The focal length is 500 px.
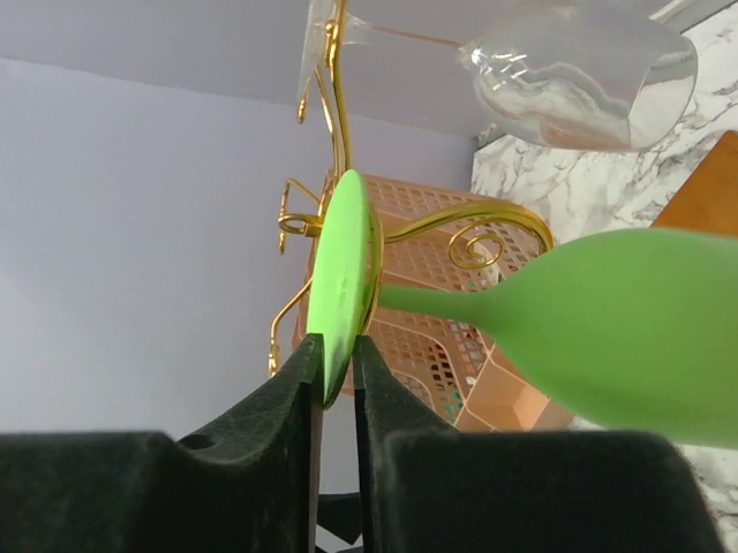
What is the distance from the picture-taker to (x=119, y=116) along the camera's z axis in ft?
2.638

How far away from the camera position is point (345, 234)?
15.2 centimetres

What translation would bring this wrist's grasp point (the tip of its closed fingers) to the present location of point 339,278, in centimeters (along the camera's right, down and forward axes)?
(-0.1, -1.9, 0.1)

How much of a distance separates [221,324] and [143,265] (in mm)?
158

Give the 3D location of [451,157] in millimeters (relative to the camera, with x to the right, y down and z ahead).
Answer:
(151, -220, 927)

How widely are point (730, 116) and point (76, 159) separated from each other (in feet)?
2.803

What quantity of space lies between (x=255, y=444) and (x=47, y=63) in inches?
37.02

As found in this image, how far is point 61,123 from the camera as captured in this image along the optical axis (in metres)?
0.785

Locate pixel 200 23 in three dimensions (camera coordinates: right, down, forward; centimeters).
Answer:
(-21.3, -31.9, 62.4)

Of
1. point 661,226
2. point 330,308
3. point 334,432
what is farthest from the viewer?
point 334,432

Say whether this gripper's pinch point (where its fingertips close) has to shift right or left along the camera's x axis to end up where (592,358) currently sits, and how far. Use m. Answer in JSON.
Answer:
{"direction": "right", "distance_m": 0.077}

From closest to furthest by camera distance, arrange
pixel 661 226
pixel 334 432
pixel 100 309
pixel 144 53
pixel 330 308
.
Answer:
pixel 330 308, pixel 661 226, pixel 144 53, pixel 100 309, pixel 334 432

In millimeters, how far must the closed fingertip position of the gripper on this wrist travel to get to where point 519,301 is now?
60

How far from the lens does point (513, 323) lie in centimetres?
16.4

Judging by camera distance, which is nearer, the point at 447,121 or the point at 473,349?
the point at 473,349

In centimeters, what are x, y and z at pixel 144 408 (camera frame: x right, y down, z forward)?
(-36.3, 21.4, 79.7)

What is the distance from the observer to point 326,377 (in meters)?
0.149

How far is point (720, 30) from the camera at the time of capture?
42.4cm

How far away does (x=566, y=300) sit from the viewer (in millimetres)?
161

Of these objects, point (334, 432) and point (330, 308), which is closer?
point (330, 308)

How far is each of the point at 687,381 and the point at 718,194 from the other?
299 mm

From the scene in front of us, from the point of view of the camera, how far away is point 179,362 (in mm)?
810

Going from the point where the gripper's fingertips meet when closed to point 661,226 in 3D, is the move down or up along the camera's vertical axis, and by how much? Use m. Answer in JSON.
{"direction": "up", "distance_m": 0.063}

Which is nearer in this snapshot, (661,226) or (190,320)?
(661,226)

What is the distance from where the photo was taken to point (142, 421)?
79.5 centimetres

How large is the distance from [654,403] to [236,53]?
700 millimetres

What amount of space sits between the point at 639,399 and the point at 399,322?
0.677 metres
